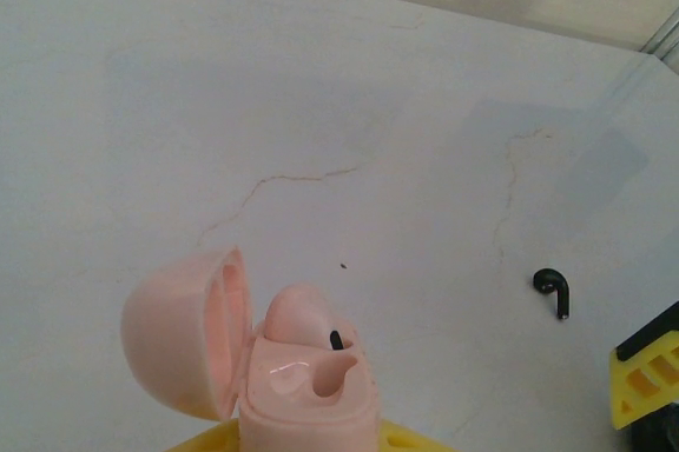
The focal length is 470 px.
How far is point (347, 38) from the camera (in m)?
0.41
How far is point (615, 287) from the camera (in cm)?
31.1
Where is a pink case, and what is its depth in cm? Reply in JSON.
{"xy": [304, 449], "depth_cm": 5.8}
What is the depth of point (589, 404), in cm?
24.2
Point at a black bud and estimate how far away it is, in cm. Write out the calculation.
Location: (562, 292)
Endpoints: (539, 269), (568, 307)
Size in the image = sqrt((568 - 539)**2 + (307 - 269)**2) = 48 px
Physical size ~ 2.8 cm
Depth = focal length * physical size / size in the image = 470 * 2.8 / 48 = 27.4 cm
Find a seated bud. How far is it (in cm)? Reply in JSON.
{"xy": [300, 316], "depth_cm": 8.3}
